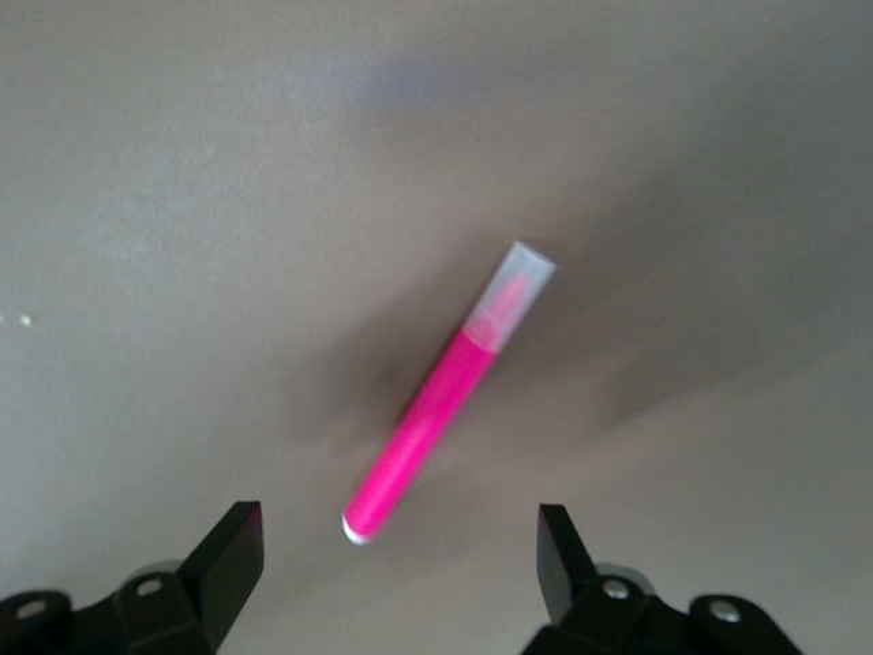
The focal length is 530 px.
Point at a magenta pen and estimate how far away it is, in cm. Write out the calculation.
Pixel: (523, 273)
Endpoints: (424, 383), (460, 407)
Apparent size = √((460 - 424)² + (407 - 383)²) = 43 px
Real size ≈ 1.6 cm
Distance from the camera = focal length × real size / apparent size = 530 × 1.6 / 43 = 19.7 cm
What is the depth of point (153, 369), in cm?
19.6
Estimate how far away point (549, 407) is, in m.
0.202
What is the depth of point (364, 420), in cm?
20.4
